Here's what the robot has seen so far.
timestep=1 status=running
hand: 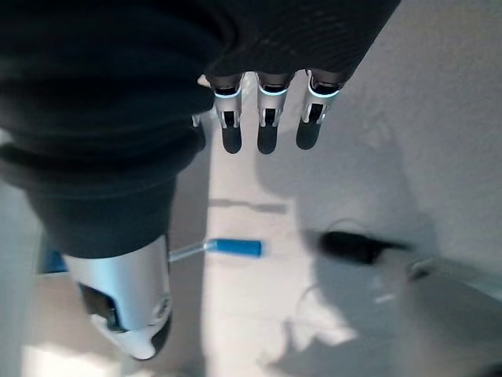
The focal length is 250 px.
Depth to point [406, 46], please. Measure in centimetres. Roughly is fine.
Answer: 56 cm.
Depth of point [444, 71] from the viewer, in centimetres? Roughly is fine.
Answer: 54 cm.
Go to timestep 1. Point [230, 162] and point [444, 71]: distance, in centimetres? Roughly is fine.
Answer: 52 cm.
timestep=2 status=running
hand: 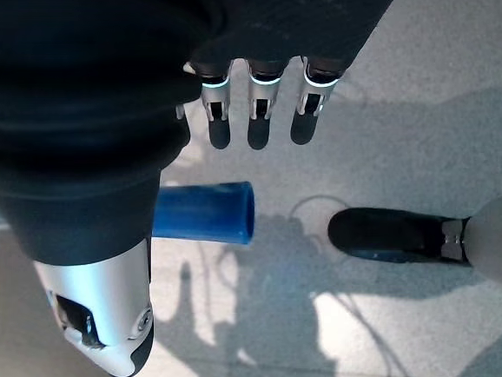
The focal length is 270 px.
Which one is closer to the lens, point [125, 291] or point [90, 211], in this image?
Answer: Point [90, 211].
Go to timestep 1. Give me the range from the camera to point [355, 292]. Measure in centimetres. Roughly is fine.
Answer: 57 cm.
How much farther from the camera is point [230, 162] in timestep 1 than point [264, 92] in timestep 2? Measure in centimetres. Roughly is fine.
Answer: 50 cm.
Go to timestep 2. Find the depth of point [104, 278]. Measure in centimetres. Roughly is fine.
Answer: 9 cm.
